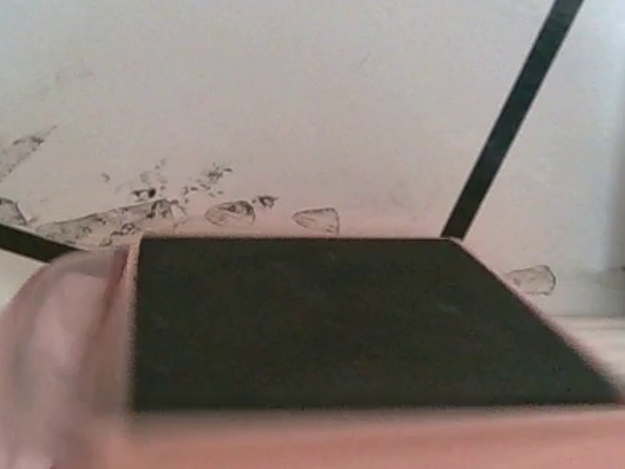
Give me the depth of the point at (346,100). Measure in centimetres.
Close to 9.2 cm.
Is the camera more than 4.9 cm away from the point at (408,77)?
yes
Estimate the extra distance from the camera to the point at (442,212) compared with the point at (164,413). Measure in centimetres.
My estimate is 4.4 cm.
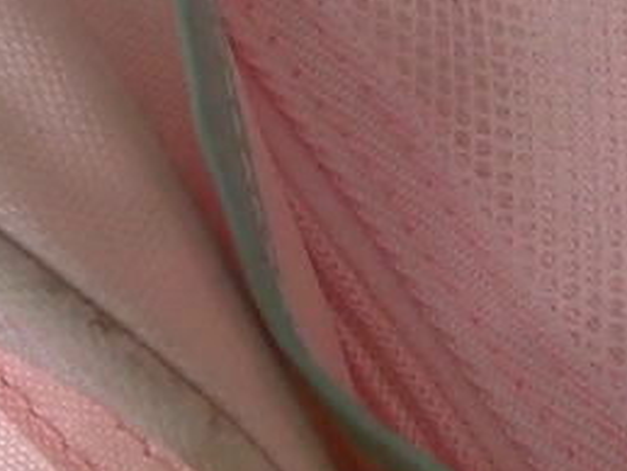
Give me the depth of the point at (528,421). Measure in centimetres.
Close to 9.1 cm.
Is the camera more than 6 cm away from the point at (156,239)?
yes
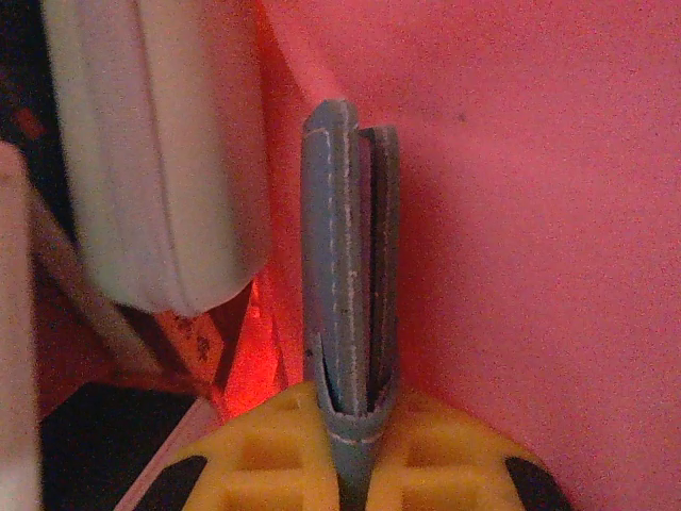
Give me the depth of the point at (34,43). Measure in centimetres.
Close to 11.5 cm.
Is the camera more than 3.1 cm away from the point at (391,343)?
yes
